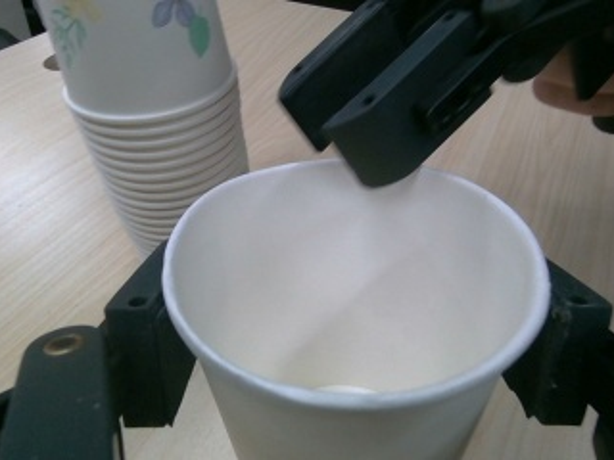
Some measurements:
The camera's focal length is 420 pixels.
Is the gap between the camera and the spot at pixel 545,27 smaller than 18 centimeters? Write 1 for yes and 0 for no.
1
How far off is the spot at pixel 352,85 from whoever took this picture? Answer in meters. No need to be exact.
about 0.13 meters
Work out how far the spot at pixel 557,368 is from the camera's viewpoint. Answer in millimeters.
about 69 millimeters
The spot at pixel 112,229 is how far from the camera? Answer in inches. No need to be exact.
about 10 inches
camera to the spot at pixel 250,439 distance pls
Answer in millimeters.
about 70 millimeters
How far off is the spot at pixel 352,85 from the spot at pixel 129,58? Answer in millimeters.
about 78 millimeters
